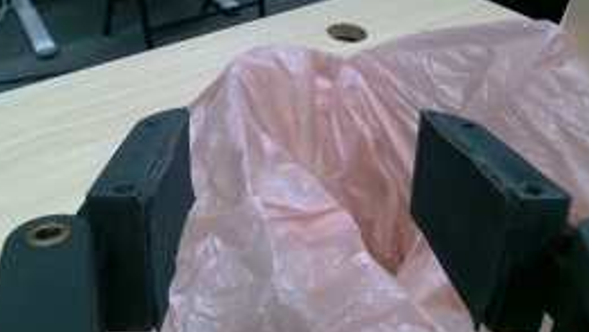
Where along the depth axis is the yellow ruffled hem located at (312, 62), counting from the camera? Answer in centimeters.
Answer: No yellow ruffled hem in this image.
